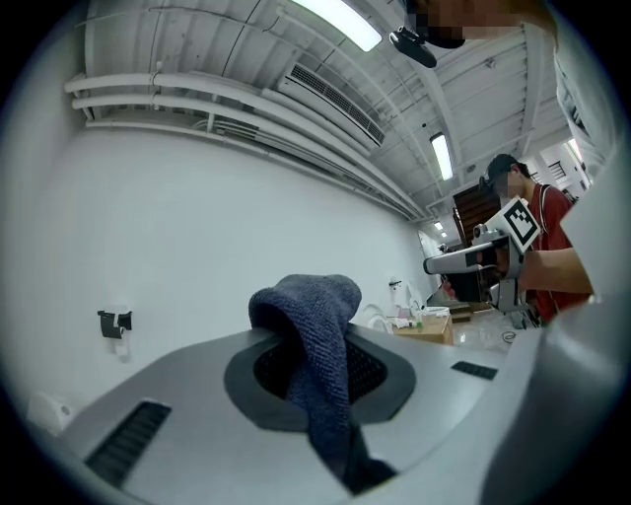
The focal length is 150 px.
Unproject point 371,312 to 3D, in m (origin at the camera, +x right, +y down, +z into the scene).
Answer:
(0.485, 0.541, 1.193)

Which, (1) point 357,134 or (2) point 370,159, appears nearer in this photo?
(1) point 357,134

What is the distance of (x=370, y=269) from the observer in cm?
186.5

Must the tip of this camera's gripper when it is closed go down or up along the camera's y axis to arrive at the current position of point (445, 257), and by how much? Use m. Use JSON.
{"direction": "up", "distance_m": 0.042}

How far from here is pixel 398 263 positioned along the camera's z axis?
251.8cm

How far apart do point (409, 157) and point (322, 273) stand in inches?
91.24

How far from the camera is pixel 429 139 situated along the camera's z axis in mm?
1273

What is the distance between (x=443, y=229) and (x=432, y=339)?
226.08 inches

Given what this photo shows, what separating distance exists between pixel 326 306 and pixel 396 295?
2555 mm

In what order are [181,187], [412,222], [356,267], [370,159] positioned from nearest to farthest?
[181,187]
[356,267]
[370,159]
[412,222]

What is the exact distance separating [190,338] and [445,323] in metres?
1.918

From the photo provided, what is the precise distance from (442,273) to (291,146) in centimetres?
166.7

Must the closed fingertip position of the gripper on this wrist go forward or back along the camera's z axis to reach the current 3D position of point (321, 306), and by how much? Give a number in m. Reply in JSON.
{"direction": "back", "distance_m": 0.034}

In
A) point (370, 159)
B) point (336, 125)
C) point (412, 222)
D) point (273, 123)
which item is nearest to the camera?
point (273, 123)

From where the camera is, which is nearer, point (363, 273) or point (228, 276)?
point (228, 276)

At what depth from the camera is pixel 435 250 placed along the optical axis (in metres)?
4.874

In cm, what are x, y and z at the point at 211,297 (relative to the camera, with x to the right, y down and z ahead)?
(-62.2, 28.5, 76.5)

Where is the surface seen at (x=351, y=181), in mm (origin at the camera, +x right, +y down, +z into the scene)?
(541, -1022, 2084)

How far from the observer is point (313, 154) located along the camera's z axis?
4.915ft

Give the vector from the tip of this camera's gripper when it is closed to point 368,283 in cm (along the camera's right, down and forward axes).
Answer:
(64.4, 36.1, 164.2)

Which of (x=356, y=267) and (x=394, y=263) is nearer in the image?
(x=356, y=267)

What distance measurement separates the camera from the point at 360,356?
0.231 ft

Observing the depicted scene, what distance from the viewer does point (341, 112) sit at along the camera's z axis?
1.050 meters

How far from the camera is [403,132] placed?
58.34 inches

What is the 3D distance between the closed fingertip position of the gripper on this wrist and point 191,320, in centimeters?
96.1

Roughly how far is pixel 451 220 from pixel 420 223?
142.2cm

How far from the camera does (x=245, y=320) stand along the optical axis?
33.27 inches
